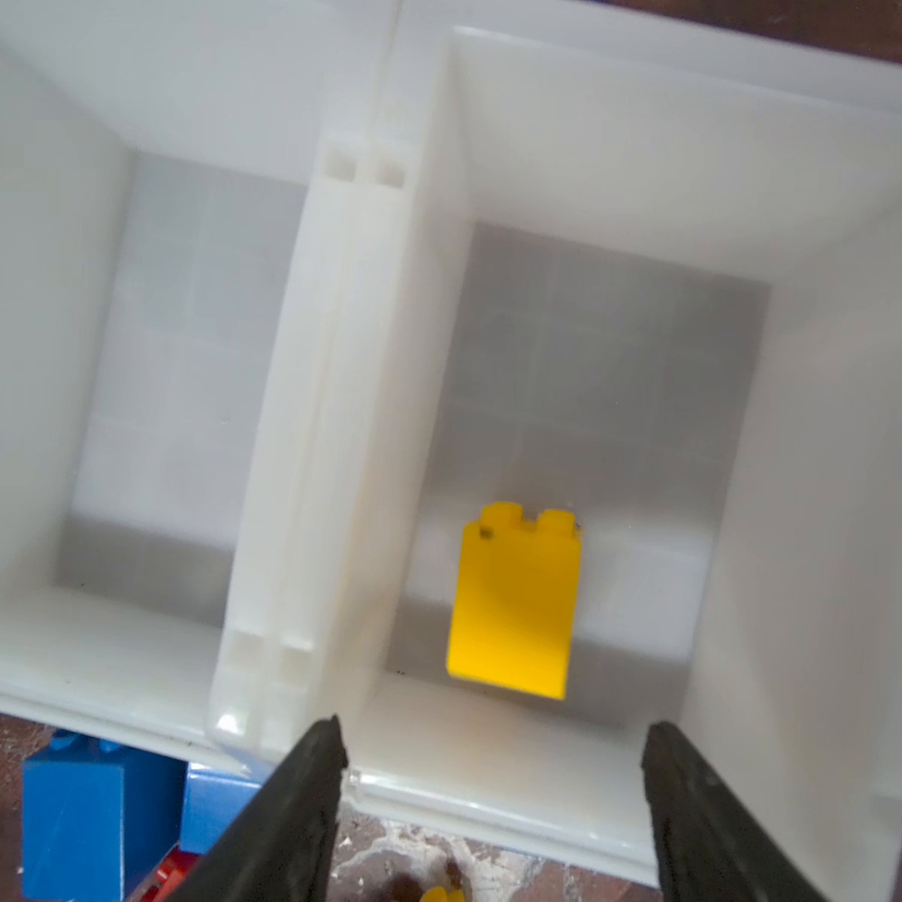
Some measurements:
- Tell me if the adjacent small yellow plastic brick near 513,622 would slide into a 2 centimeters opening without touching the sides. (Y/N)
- N
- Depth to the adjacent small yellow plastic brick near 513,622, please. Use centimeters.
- Around 13.7 centimeters
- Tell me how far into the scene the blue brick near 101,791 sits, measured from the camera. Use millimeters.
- Around 154 millimeters
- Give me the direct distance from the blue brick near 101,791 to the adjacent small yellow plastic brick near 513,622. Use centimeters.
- Around 13.5 centimeters
